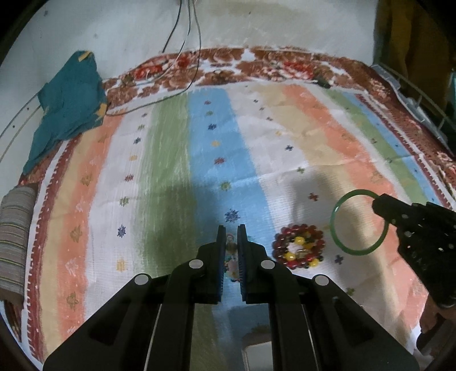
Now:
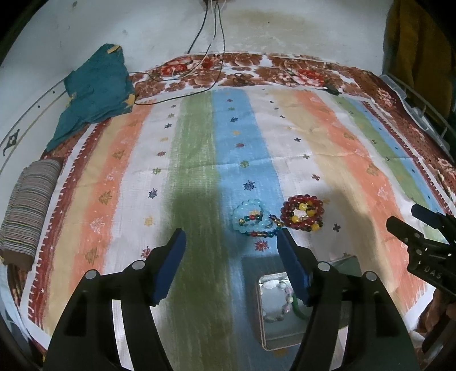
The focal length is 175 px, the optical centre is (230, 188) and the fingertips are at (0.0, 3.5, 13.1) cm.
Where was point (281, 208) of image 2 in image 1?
[273, 243]
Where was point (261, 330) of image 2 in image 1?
out of view
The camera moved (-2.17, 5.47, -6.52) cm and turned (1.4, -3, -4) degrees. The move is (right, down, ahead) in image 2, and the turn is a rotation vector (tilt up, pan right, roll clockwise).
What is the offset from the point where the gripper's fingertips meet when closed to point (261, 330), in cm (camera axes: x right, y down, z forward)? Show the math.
Same point in image 1: out of view, so can't triangulate
Estimated depth ≈ 13.7 cm
Right of the camera ≈ 3.2 cm
Down from the camera ≈ 15.0 cm
Offset = (right, down, depth) − fingertips = (3.2, 15.0, 13.7) − (0.0, 3.5, 13.1) = (3.2, 11.5, 0.6) cm
If I closed now, would that point be between the fingertips? no
